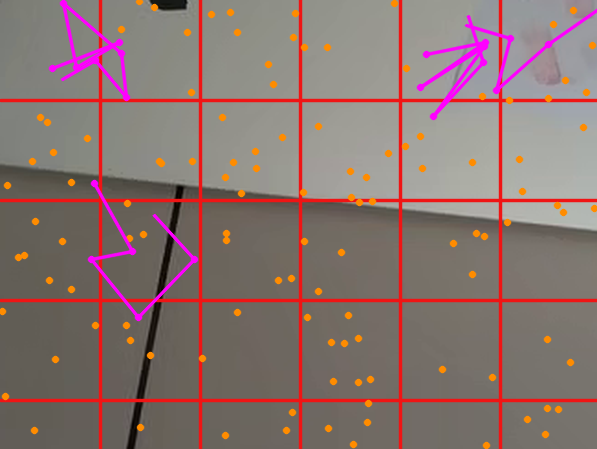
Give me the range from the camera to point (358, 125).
401 millimetres
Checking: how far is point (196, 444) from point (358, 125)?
191 millimetres
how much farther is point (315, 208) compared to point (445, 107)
91 millimetres
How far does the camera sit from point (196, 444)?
393 millimetres
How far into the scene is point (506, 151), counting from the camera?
409 millimetres
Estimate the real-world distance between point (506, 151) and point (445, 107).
53 millimetres
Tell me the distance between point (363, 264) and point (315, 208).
50 millimetres
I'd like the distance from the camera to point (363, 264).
456 millimetres
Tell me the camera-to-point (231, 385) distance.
411 millimetres
